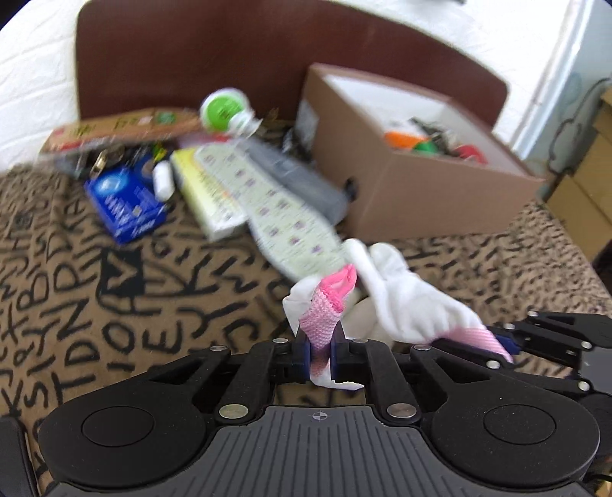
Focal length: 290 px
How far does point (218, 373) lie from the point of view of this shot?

I'd say 3.2 inches.

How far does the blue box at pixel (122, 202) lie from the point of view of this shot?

I'd say 9.1 inches.

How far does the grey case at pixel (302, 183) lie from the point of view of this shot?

I'd say 11.4 inches.

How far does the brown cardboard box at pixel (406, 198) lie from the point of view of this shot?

I'd say 10.6 inches.

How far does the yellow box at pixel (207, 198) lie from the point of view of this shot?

I'd say 10.1 inches.

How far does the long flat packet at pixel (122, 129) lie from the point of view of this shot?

I'd say 10.0 inches.

